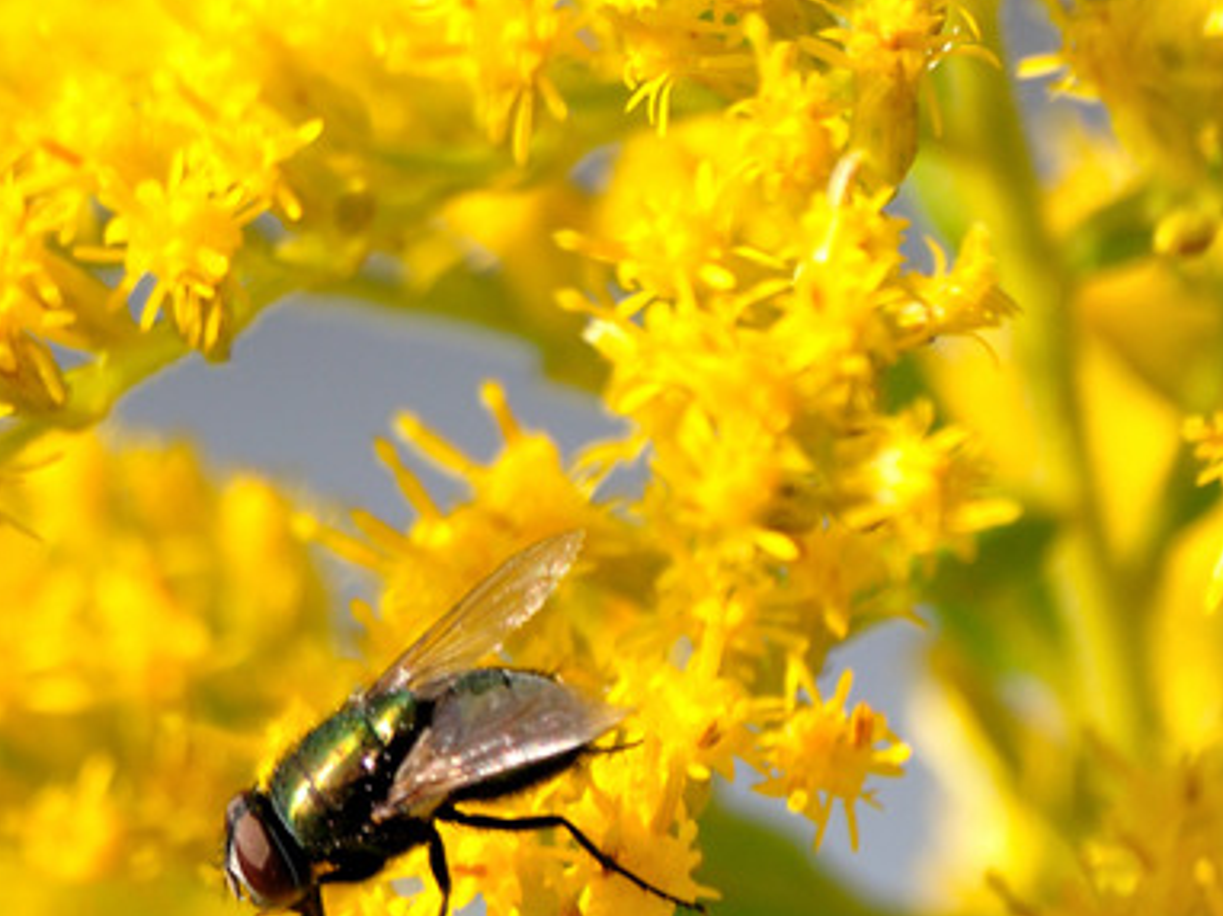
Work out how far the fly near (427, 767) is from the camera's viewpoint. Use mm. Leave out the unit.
98
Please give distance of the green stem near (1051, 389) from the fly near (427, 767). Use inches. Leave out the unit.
0.5
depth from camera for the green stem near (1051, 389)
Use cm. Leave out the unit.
9.8
